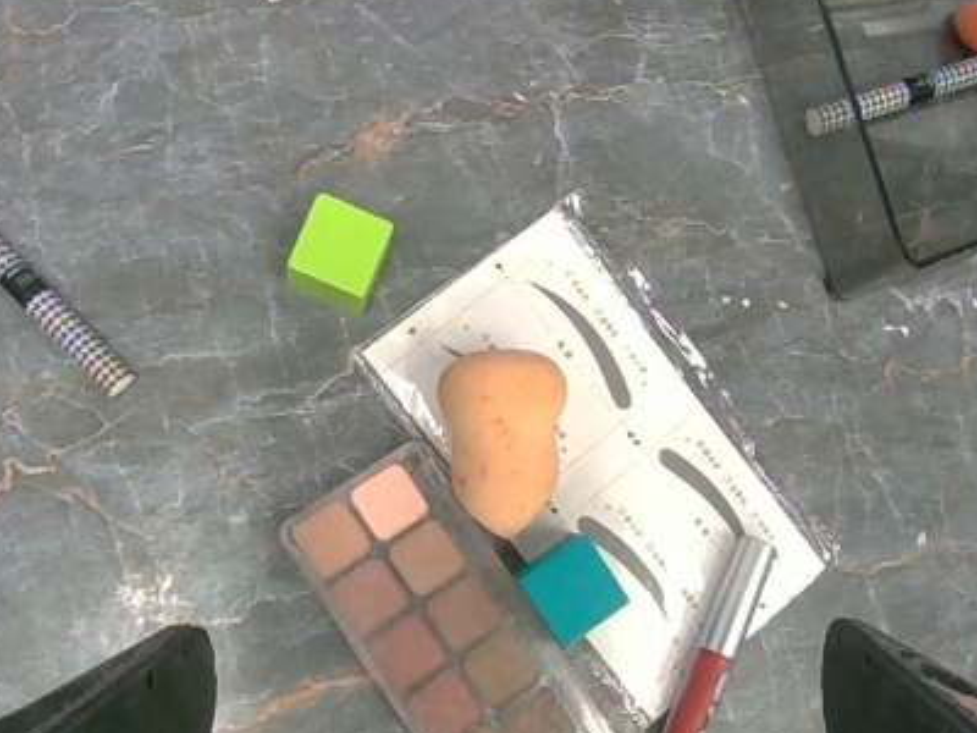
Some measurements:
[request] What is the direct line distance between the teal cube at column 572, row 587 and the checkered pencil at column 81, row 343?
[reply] Approximately 0.162 m.
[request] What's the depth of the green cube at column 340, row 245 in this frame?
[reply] Approximately 0.310 m.
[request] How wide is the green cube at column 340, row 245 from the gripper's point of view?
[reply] Approximately 0.025 m.
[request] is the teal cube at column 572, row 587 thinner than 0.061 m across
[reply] Yes.
